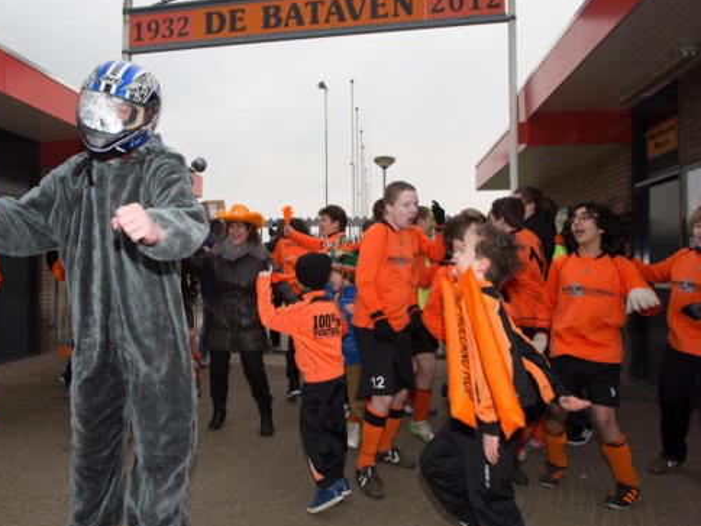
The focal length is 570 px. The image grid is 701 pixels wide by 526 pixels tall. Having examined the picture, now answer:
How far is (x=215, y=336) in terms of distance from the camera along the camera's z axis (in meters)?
5.32

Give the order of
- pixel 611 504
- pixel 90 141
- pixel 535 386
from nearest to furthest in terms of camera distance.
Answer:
pixel 90 141 < pixel 535 386 < pixel 611 504

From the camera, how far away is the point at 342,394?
3.86 meters

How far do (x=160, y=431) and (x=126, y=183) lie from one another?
3.42 ft

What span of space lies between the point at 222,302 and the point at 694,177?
5.36 metres

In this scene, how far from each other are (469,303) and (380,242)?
164cm

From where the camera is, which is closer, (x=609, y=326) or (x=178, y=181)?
(x=178, y=181)

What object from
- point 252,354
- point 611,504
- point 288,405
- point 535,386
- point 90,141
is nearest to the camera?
point 90,141

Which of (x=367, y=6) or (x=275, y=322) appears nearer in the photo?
(x=275, y=322)

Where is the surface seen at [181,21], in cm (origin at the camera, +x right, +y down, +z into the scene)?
(-212, -301, 700)

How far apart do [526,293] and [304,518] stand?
8.17ft

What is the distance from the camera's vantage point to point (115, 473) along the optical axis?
2475 mm

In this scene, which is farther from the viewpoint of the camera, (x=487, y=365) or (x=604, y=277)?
(x=604, y=277)

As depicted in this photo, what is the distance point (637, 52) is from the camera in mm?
6595

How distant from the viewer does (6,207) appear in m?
2.28

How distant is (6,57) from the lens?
6.83 m

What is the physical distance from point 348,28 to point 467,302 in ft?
16.9

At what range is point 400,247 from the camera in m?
4.39

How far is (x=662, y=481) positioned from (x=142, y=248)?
4.13 meters

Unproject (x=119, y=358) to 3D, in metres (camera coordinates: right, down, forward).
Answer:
(-0.97, 0.40, 2.31)

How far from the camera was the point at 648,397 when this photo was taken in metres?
7.46

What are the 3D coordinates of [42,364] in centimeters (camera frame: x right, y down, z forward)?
(-493, 162, 864)

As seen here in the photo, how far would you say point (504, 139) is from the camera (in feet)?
39.2
